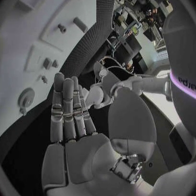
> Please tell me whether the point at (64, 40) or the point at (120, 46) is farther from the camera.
the point at (120, 46)
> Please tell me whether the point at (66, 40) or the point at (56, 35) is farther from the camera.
the point at (66, 40)
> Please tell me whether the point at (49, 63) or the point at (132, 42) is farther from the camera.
the point at (132, 42)
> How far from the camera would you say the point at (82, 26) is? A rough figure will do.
~12 cm
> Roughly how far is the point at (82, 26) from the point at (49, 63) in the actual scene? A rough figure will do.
~12 cm
